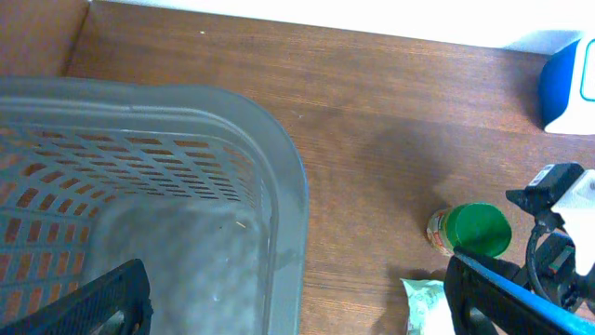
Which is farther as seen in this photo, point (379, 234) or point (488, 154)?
point (488, 154)

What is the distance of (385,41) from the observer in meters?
0.52

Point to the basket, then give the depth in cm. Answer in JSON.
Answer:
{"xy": [278, 186], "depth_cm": 16.7}

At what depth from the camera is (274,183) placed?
16.7cm

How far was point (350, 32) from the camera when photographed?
0.52 metres

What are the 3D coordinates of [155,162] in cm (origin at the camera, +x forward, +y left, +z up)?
(26.9, 12.8, 0.5)

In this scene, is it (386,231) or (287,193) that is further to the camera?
(386,231)

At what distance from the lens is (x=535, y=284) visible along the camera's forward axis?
25.4 centimetres

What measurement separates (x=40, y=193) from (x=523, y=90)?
2.231ft

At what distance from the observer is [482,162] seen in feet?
1.52

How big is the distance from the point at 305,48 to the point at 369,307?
41.4 centimetres

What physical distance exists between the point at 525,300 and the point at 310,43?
1.672 ft

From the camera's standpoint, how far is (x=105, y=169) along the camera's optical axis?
31.3 centimetres

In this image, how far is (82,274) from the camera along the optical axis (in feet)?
1.30

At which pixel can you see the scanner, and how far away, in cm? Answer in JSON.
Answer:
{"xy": [567, 84], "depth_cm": 42.4}

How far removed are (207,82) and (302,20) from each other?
194 mm

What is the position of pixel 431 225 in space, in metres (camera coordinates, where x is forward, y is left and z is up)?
(0.416, -0.184, -0.079)

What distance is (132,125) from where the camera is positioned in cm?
19.5

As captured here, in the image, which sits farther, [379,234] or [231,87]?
[231,87]

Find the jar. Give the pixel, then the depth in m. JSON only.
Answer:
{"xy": [469, 231], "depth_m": 0.353}
